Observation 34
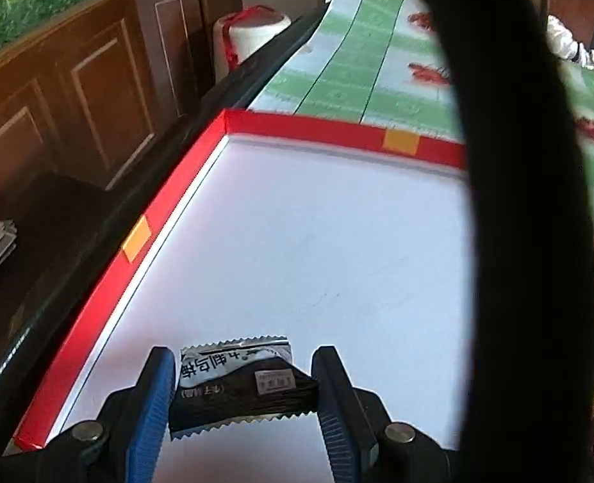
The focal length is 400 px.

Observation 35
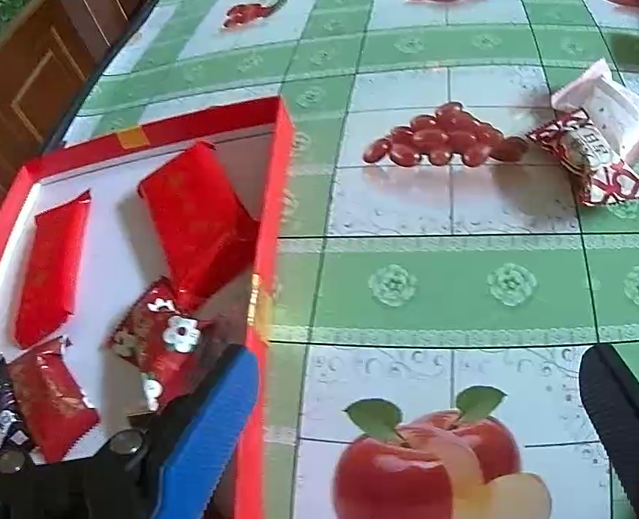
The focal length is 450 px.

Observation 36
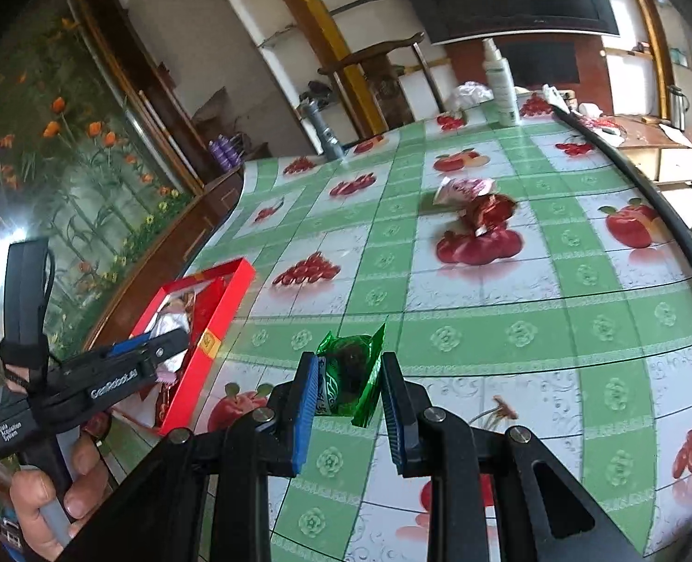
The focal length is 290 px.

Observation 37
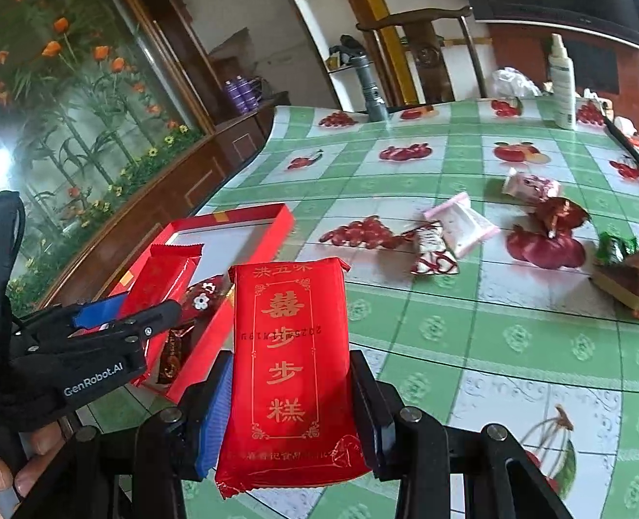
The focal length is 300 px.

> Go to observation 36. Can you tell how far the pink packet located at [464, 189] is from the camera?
29.2 centimetres
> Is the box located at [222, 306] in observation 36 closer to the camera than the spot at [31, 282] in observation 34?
yes
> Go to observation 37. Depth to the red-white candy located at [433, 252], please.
24.5 centimetres
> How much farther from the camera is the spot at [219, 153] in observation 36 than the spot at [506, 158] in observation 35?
120.3 centimetres
